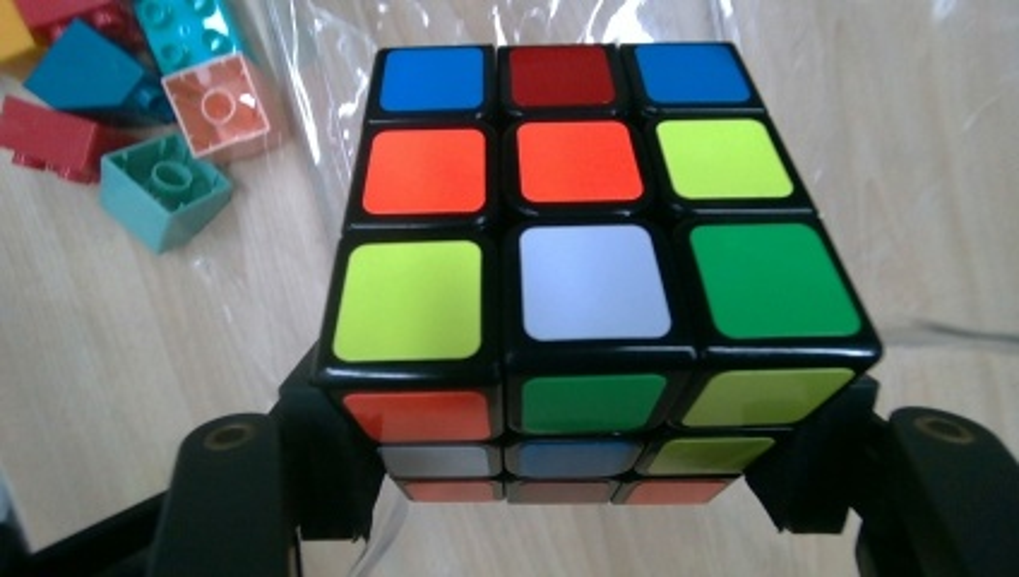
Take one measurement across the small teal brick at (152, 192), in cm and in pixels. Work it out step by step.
Actual size: about 3.6 cm
Edge pixels: (123, 223), (189, 156)
Size in pixels = sqrt((189 - 123)^2 + (223 - 156)^2) = 94 px
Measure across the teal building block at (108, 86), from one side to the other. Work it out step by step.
Actual size: about 2.6 cm
Edge pixels: (89, 115), (130, 56)
Size in pixels = sqrt((130 - 89)^2 + (115 - 56)^2) = 72 px
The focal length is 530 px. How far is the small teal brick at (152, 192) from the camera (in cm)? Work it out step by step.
Depth = focal length * actual size / size in pixels = 530 * 3.6 / 94 = 20.3 cm
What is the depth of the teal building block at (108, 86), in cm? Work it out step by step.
Depth = focal length * actual size / size in pixels = 530 * 2.6 / 72 = 19.1 cm
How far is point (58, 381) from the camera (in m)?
0.225
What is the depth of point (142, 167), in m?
0.201
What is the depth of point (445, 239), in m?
0.064
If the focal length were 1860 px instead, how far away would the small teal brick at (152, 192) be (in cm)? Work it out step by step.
Depth = focal length * actual size / size in pixels = 1860 * 3.6 / 94 = 71.2 cm
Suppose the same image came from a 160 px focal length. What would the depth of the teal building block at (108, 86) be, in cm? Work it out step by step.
Depth = focal length * actual size / size in pixels = 160 * 2.6 / 72 = 5.8 cm
